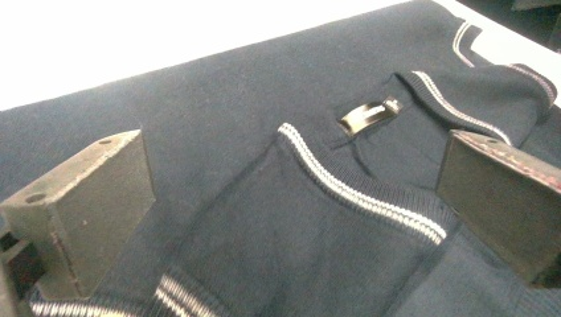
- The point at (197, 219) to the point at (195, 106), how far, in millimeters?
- 84mm.
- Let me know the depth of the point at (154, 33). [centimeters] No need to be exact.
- 25cm.
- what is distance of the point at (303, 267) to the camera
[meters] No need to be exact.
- 0.15m.
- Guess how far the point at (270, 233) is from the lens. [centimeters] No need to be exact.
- 16cm.
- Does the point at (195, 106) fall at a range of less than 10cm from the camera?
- No.
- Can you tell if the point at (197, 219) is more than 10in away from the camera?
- No.
